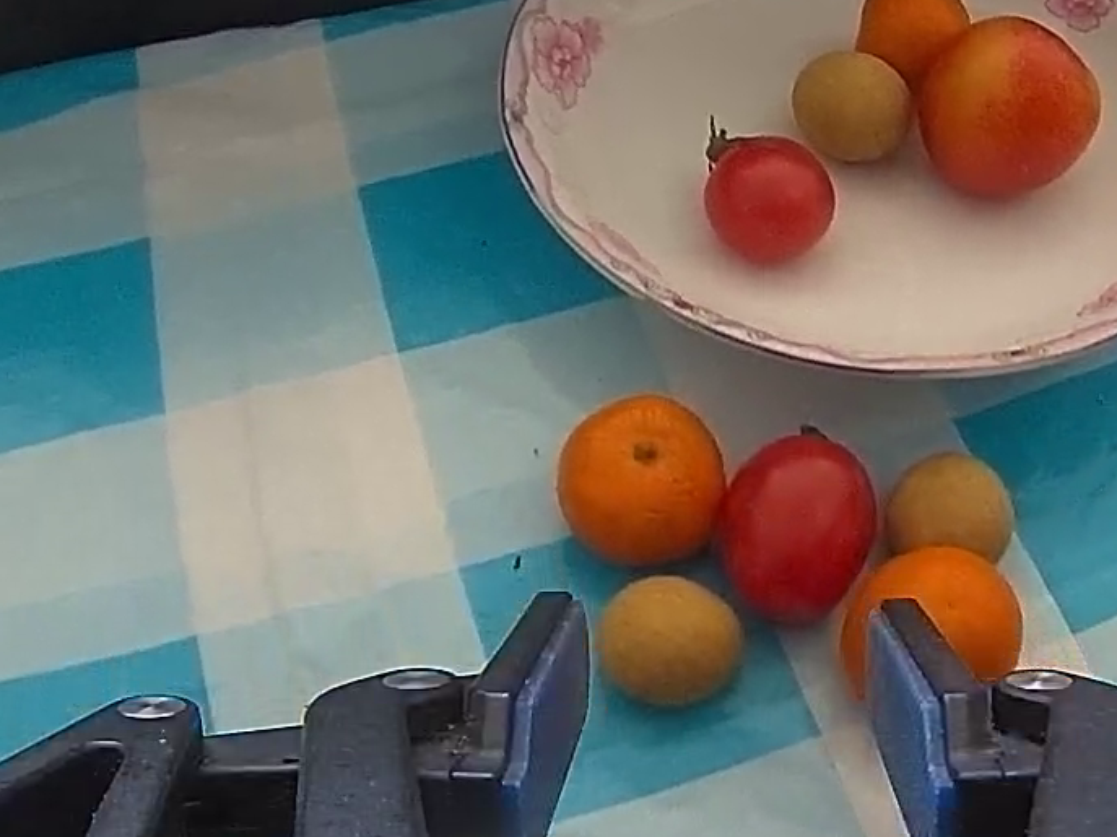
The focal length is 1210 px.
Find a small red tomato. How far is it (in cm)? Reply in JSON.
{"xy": [769, 197], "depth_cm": 27.0}
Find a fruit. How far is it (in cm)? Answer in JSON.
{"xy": [643, 477], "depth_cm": 22.9}
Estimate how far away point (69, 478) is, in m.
0.240
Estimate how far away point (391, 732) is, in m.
0.094
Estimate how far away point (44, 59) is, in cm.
31.7
